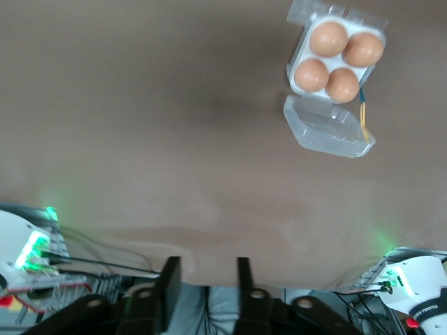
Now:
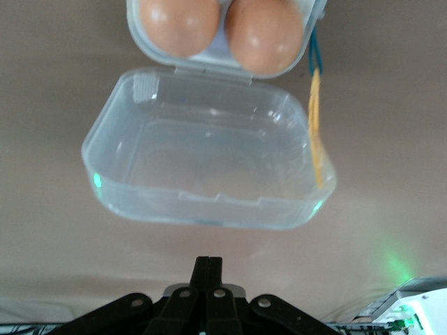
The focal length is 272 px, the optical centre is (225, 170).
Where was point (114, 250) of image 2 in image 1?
[204, 207]
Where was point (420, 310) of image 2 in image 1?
[401, 273]
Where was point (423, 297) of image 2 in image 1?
[403, 263]
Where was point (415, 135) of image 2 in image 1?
[400, 137]
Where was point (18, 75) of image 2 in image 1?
[211, 92]
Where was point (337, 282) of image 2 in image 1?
[344, 248]
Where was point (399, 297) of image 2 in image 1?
[386, 264]
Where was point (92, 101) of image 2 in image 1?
[240, 107]
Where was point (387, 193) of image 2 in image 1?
[383, 174]
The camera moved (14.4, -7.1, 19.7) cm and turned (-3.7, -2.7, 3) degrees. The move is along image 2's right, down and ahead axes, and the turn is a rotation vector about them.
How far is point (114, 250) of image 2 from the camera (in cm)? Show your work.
Same point in image 1: (204, 207)
Lens distortion: small
With the camera's turn undone = (204, 207) rotated by (3.7, 2.7, -3) degrees = (218, 190)
Disparity in x = 218 - 114 = 104 px
Pixels from centre = 218 - 225 = -7 px
Depth = (focal length * move right - pixels from centre * move ahead) / disparity = (272 * 14.4 - (-7) * 19.7) / 104 = (3916.8 - (-137.9)) / 104 = 4054.7 / 104 = 39.0 cm
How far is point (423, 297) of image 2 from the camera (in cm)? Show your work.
Same point in image 1: (403, 263)
Lens distortion: small
With the camera's turn undone = (403, 263) rotated by (3.7, 2.7, -3) degrees = (423, 237)
Disparity in y = 237 - 297 = -60 px
Pixels from centre = 237 - 170 = 67 px
Depth = (focal length * move down - pixels from centre * move ahead) / disparity = (272 * (-7.1) - 67 * 19.7) / (-60) = (-1931.2 - 1319.9) / (-60) = -3251.1 / (-60) = 54.2 cm
